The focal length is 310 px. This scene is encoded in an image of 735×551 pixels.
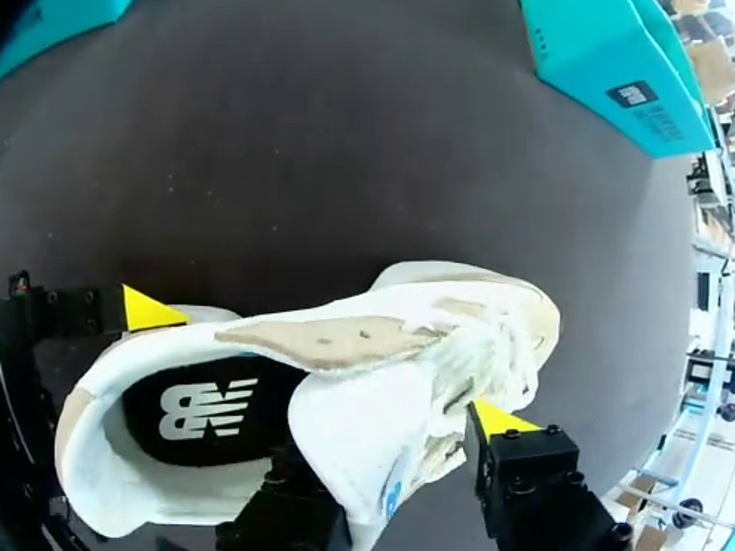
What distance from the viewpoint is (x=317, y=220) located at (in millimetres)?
188

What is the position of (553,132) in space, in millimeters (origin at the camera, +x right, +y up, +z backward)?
(183, 151, -256)

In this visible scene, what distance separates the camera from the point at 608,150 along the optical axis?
0.295 meters

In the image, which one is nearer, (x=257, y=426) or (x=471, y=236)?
(x=257, y=426)

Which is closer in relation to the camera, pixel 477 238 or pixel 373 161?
pixel 373 161

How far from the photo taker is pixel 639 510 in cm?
87.5

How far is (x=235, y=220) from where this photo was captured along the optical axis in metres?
0.172

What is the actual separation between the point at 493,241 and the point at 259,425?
0.208 m

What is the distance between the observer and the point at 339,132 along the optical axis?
190mm

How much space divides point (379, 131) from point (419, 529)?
0.334 meters

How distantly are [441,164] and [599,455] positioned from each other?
466 mm

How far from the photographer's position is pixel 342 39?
186 mm

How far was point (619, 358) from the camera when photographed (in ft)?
1.028

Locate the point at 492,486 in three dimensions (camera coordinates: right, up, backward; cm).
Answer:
(3.3, -6.0, -6.9)

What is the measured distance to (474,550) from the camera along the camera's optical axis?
0.786 ft

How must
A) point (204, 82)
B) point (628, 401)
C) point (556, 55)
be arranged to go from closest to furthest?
point (204, 82), point (556, 55), point (628, 401)

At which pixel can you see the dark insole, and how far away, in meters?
[205, 404], 0.130 meters

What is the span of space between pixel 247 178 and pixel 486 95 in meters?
0.206
